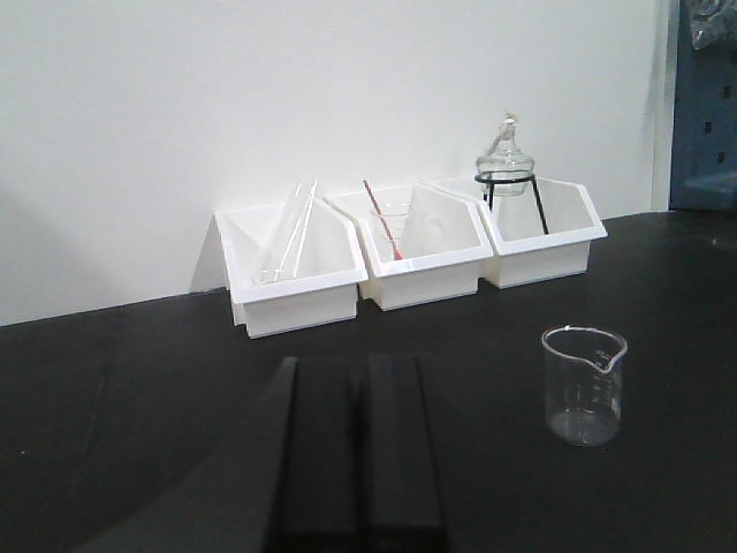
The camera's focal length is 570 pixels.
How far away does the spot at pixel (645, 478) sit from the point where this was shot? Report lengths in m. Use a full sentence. The depth of the spot at pixel (645, 478) is 0.379 meters.
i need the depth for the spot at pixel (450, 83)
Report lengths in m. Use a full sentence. The camera sees the spot at pixel (450, 83) at a depth of 0.856 meters.
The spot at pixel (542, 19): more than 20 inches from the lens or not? yes
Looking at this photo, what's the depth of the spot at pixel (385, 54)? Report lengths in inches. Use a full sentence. The estimated depth of the spot at pixel (385, 54) from the camera is 32.2 inches.
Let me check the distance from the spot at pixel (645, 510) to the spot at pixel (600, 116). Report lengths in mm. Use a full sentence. A straight line from the spot at pixel (645, 510) to the spot at pixel (600, 116) would be 742 millimeters long.
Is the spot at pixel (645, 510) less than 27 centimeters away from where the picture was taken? no
